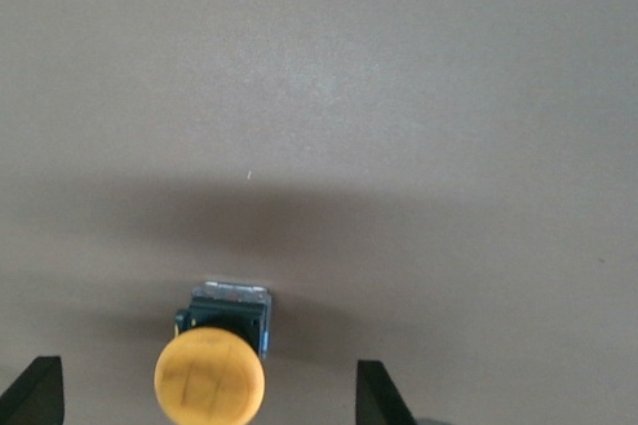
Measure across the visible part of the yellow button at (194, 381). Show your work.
Actual size ≈ 3.8 cm
Edges: (155, 381), (264, 381)
Apparent size = 264 - 155 = 109 px
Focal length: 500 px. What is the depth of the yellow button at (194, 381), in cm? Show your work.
Depth = focal length · actual size / apparent size = 500 · 3.8 / 109 = 17.4 cm
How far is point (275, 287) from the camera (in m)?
0.248
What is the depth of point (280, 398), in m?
0.252
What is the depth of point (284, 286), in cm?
24.7
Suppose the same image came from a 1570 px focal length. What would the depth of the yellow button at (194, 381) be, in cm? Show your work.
Depth = focal length · actual size / apparent size = 1570 · 3.8 / 109 = 54.7 cm
